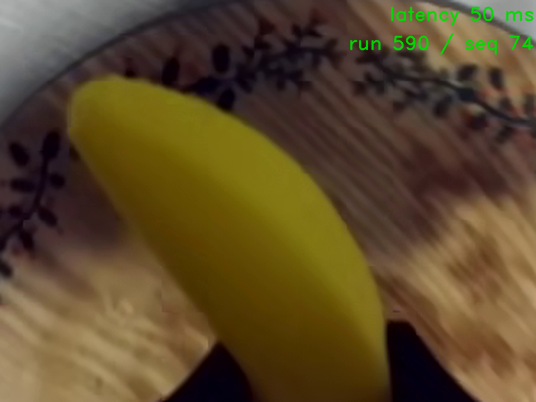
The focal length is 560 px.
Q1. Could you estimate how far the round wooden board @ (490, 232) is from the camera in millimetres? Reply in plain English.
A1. I'd say 180 mm.

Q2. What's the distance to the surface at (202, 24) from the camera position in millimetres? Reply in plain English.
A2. Somewhere near 136 mm.

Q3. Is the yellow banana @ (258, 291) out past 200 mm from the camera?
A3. Nope

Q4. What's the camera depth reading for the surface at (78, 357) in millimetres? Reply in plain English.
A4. Looks like 181 mm.

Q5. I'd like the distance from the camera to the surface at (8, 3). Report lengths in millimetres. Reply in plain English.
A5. Its depth is about 134 mm.

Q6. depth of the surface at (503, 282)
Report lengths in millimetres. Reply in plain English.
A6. I'd say 191 mm.

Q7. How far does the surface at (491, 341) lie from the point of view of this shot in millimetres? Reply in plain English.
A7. 204 mm or so.

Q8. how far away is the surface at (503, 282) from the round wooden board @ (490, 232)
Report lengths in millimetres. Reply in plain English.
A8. Somewhere around 25 mm.

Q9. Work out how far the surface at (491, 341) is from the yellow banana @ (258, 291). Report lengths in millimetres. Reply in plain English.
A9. I get 144 mm.

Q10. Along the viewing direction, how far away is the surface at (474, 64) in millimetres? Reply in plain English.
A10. 148 mm or so.

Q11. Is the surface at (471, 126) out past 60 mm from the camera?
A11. Yep

